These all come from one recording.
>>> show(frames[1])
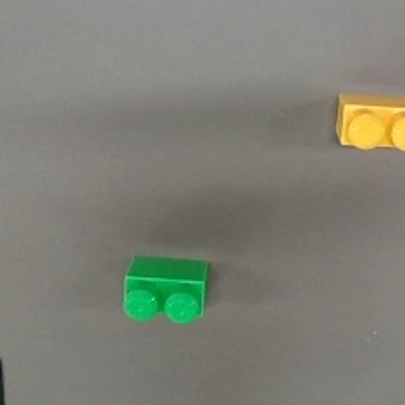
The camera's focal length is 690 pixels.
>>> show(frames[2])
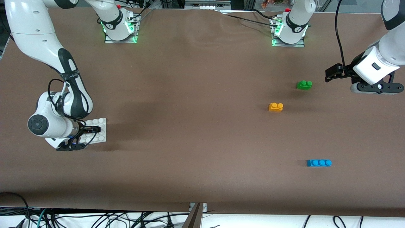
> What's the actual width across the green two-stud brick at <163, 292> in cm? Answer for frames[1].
4.5
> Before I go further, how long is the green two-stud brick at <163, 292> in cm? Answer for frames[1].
6.5
